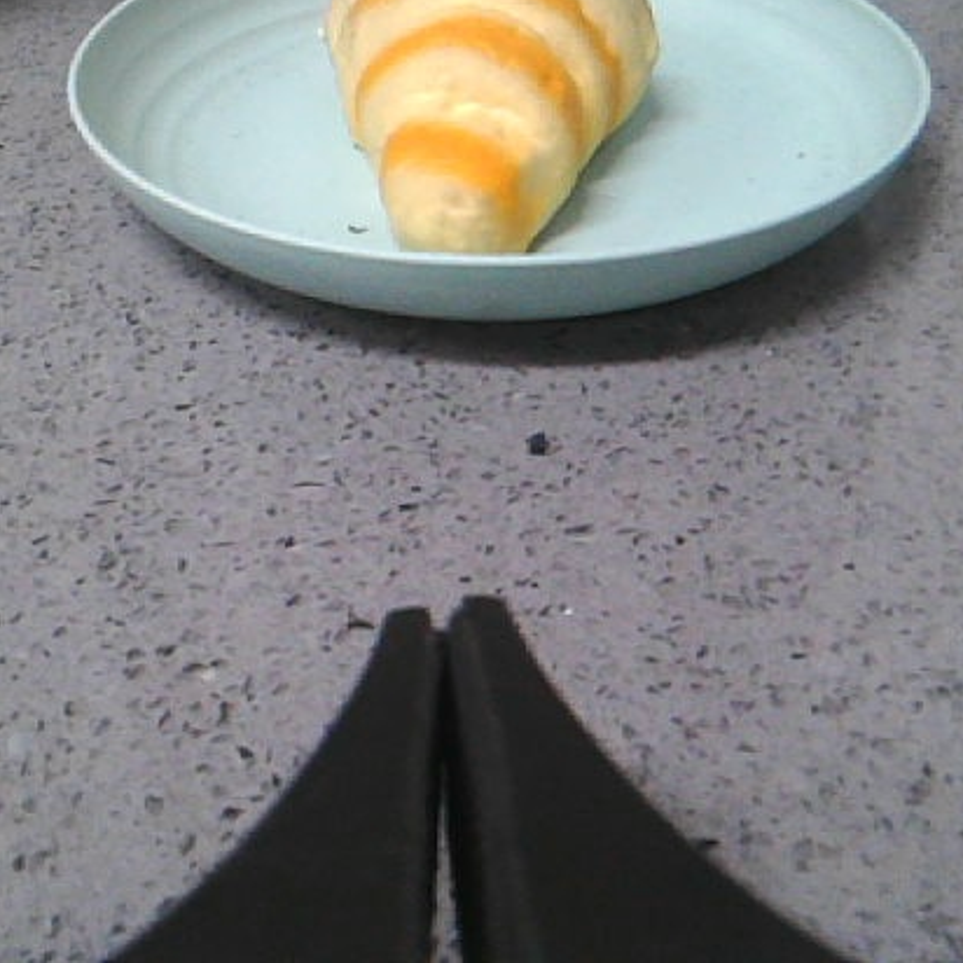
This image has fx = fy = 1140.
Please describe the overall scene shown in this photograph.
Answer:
A pale blue-green plate holding a croissant-shaped item with yellow and orange bands sits on a speckled grey surface. The two black fingers of a gripper extend from the bottom of the view toward the plate. The fingers are close together, and nothing is held between them.
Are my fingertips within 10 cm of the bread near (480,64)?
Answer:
no
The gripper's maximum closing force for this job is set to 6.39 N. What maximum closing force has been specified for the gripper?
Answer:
6.39 N
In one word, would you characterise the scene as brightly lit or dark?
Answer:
Bright
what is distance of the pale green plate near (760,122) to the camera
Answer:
about 29.9 cm
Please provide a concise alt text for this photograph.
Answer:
A croissant-shaped item rests on a pale blue-green plate in front of a closed black gripper.
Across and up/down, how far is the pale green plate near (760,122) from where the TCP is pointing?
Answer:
right by 8.2 cm, then up by 2.8 cm
